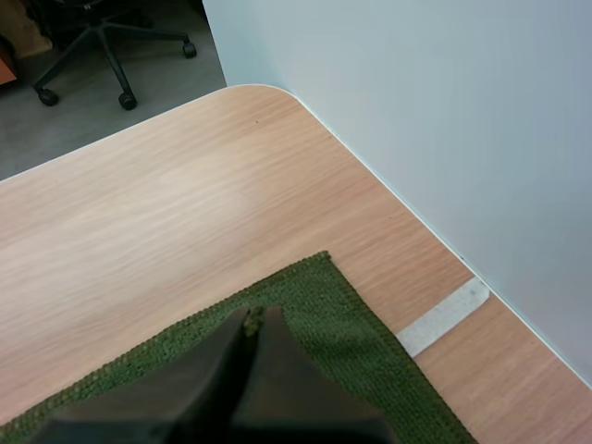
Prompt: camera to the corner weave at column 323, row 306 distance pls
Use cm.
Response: around 16.9 centimeters

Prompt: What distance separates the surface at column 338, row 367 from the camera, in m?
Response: around 0.154 meters

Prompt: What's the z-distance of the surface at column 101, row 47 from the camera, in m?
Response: around 1.680 meters

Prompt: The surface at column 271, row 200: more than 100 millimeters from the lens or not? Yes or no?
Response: yes

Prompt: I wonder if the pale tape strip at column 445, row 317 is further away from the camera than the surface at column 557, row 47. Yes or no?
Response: yes

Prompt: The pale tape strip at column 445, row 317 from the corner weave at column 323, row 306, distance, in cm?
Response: around 5.6 centimeters

